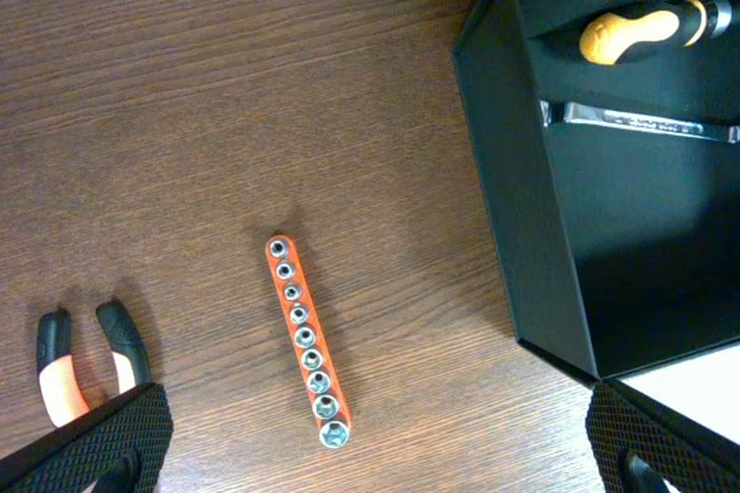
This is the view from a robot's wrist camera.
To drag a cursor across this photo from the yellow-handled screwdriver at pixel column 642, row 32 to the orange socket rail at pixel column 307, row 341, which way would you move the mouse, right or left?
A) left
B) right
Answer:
A
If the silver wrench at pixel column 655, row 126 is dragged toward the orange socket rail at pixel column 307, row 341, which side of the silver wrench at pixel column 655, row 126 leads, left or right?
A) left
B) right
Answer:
A
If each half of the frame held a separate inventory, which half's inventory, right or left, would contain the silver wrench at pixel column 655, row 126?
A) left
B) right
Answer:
B
